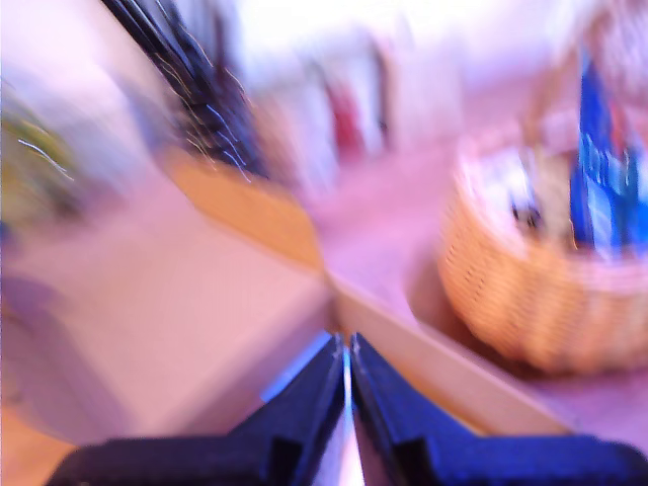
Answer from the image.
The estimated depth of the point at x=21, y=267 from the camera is 16.4in.
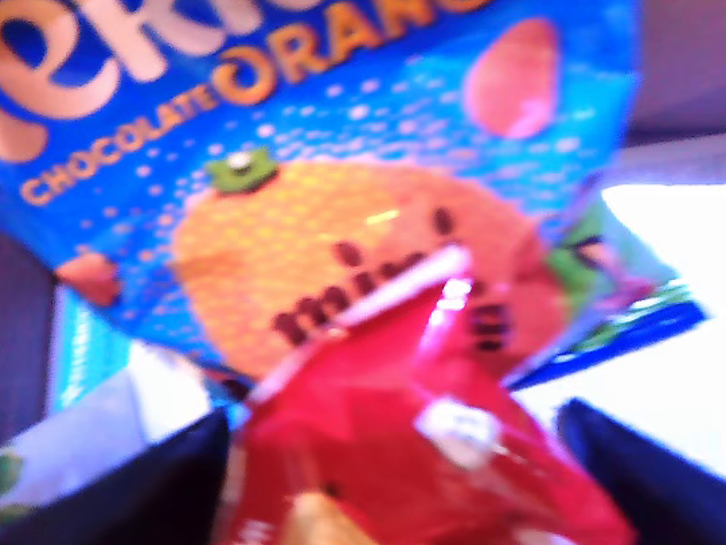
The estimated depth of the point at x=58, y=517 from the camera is 3.4in.
